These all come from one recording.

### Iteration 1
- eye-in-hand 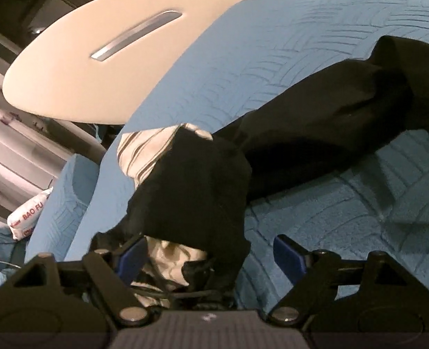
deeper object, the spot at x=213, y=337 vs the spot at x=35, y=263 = The spot at x=35, y=263.

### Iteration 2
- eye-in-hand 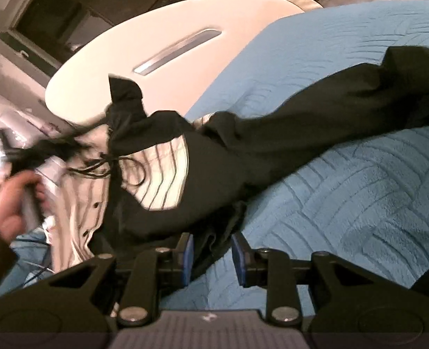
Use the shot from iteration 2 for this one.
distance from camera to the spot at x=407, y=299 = 5.2 centimeters.
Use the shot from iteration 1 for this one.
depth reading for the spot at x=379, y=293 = 5.4 centimeters.
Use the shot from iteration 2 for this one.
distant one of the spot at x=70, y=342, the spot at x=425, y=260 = The spot at x=425, y=260.
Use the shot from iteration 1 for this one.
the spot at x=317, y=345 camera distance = 4.2 centimeters.
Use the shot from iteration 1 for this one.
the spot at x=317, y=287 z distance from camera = 6.8 centimeters.
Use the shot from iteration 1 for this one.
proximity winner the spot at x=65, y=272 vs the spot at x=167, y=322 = The spot at x=167, y=322.
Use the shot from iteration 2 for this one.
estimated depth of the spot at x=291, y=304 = 6.3 centimeters.
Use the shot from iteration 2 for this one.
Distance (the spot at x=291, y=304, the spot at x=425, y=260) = 14.2 centimeters.
